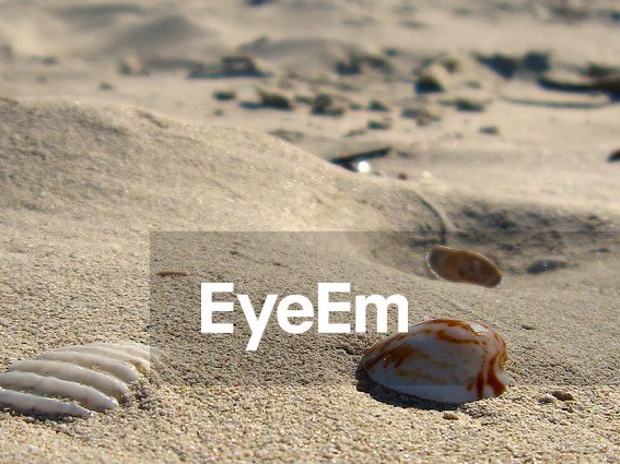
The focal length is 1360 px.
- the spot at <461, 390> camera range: 27.2 cm.
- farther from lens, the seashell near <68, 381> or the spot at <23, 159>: The spot at <23, 159>.
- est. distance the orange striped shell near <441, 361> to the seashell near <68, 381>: 7.4 cm.
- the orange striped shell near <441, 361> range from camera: 27.4 cm.
